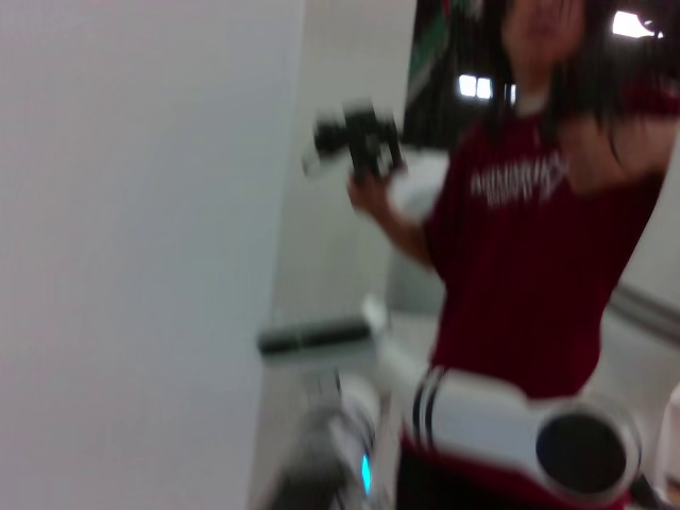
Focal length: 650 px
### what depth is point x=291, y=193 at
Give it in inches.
74.8 inches.

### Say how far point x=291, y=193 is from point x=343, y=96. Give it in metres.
0.325 metres.

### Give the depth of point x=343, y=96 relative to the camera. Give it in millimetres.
1905 millimetres.

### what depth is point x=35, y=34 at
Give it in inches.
29.1 inches.

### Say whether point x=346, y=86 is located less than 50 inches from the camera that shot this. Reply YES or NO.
NO.

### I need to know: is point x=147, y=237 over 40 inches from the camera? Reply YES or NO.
NO.

